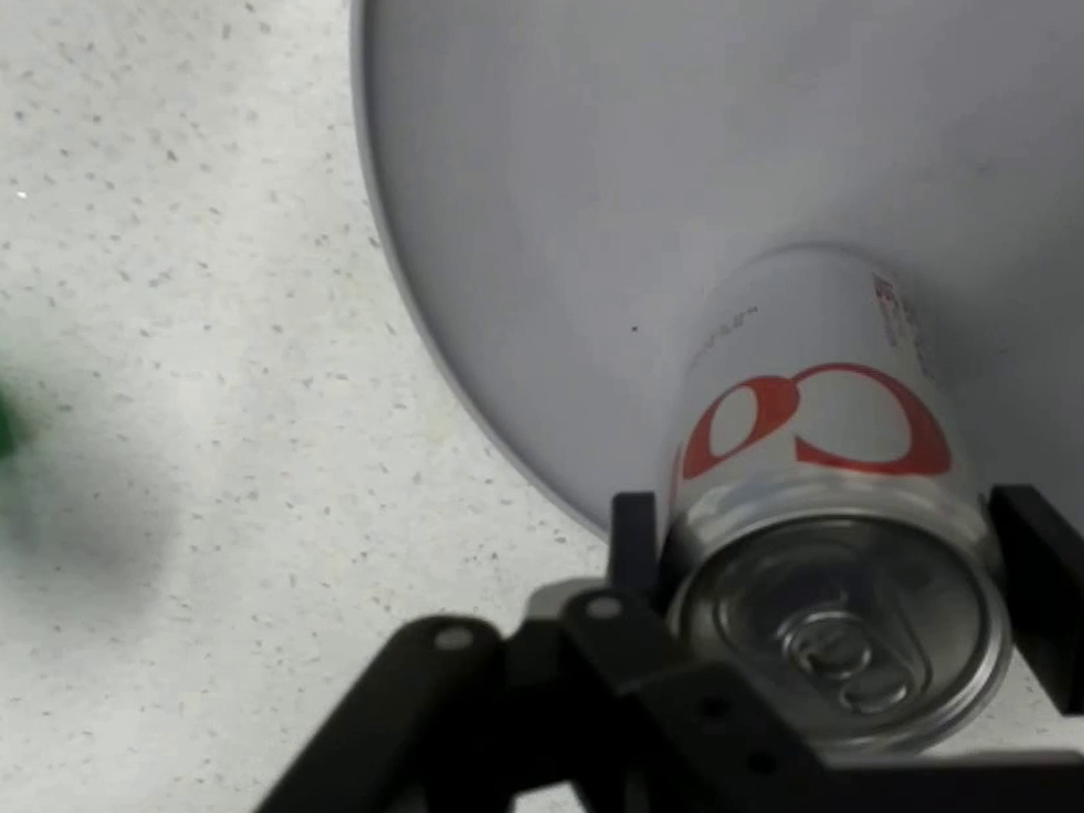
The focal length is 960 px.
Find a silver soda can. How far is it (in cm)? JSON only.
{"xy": [830, 544], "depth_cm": 14.5}
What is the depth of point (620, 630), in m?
0.115
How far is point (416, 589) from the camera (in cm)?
29.2
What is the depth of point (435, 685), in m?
0.106
